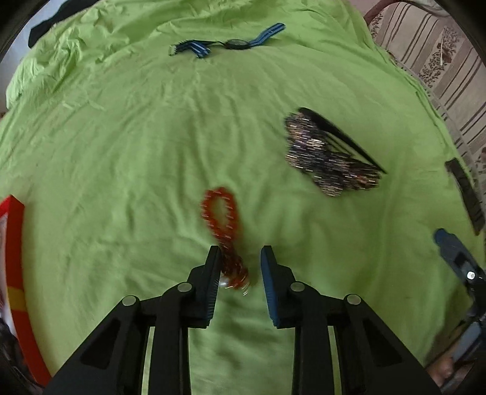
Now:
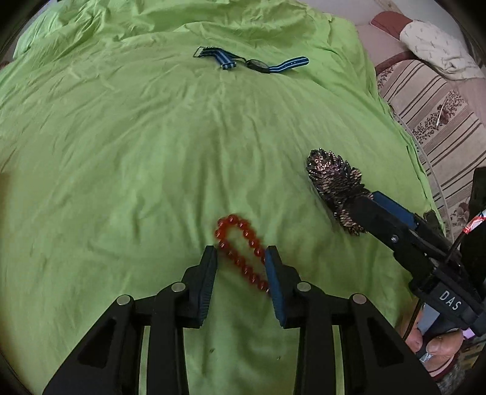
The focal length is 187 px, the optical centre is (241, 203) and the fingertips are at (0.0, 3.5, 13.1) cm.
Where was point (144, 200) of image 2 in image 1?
[134, 194]
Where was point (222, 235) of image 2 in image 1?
[205, 212]
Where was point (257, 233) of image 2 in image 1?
[240, 204]
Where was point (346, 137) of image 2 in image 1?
[340, 93]
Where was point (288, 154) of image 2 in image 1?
[270, 121]
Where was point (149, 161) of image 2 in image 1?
[135, 161]
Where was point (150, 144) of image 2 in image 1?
[134, 147]
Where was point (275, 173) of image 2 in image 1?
[255, 143]
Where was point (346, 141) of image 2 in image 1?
[341, 97]
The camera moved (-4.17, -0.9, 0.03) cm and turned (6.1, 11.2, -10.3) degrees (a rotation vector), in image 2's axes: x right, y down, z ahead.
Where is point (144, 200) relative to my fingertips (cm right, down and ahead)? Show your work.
Same point in image 1: (134, 194)
Lens distortion: too large to triangulate
Estimated depth ~ 11.2 cm
Right of the camera ~ -6.4 cm
Down from the camera ~ -0.2 cm
Offset = (right, down, depth) - fingertips = (-6.4, -0.2, 11.2) - (0.0, 3.5, 13.1) = (-6.4, -3.7, -1.9) cm
Between the fingers? no
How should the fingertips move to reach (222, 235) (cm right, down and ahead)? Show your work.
Same point in image 1: (205, 212)
Lens distortion: small
With the camera's turn undone = (205, 212) rotated by (-6.1, -11.2, 10.3) degrees = (162, 223)
Parallax in x = 162 - 222 = -60 px
Pixels from centre = 162 - 241 = -79 px
Depth = (focal length * move right - pixels from centre * move ahead) / parallax = (187 * (-4.17) - (-79) * 0.03) / (-60) = (-779.79 - (-2.37)) / (-60) = -777.42 / (-60) = 13.0 cm
Right of the camera = (x - centre x) * depth / focal length = (222 - 241) * 13.0 / 187 = -1.3 cm
Down from the camera = (y - centre y) * depth / focal length = (235 - 203) * 13.0 / 187 = 2.2 cm
Offset = (right, down, depth) - fingertips = (-1.3, 2.2, 13.0) - (0.0, 3.5, 13.1) = (-1.3, -1.3, -0.1) cm
Between the fingers? maybe
